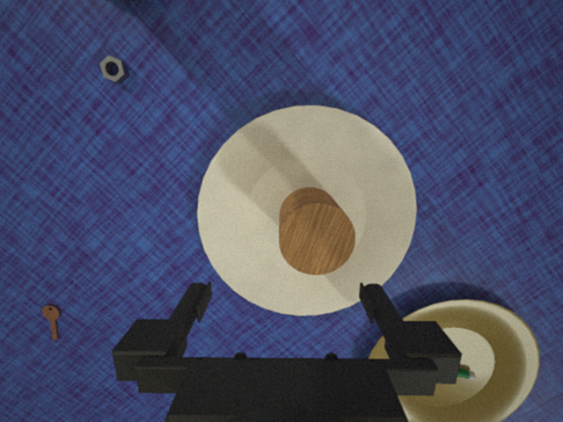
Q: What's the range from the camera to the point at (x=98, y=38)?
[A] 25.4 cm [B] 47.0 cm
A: [A] 25.4 cm
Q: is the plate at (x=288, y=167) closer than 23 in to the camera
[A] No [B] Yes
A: [B] Yes
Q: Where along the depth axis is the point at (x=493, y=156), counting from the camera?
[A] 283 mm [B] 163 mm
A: [A] 283 mm
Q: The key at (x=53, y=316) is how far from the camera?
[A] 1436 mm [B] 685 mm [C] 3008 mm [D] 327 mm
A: [D] 327 mm
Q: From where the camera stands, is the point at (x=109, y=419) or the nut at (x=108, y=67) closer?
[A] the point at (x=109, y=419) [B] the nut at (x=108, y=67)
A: [B] the nut at (x=108, y=67)
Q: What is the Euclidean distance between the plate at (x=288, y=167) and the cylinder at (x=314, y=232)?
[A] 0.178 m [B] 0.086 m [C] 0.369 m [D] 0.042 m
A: [B] 0.086 m
